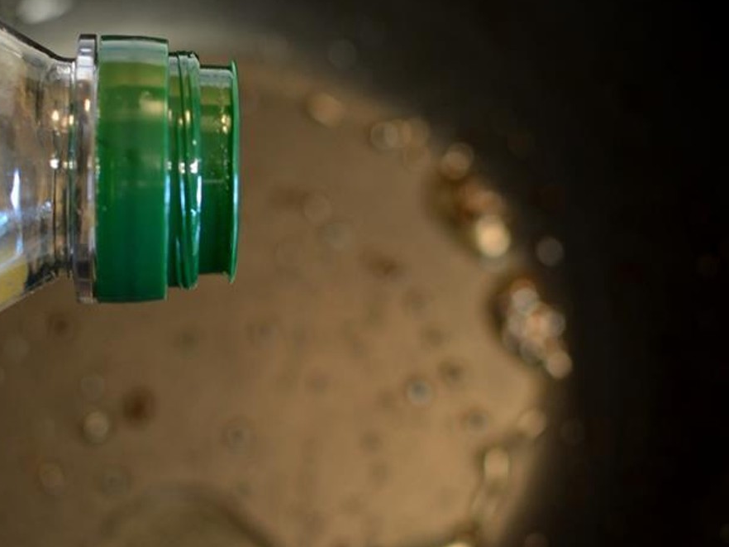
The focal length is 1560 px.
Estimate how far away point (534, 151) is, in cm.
27.1
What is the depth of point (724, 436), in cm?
25.0
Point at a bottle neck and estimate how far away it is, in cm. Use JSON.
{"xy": [72, 164], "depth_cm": 19.5}
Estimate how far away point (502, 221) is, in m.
0.274
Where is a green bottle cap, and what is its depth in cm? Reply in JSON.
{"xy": [162, 168], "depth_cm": 18.3}
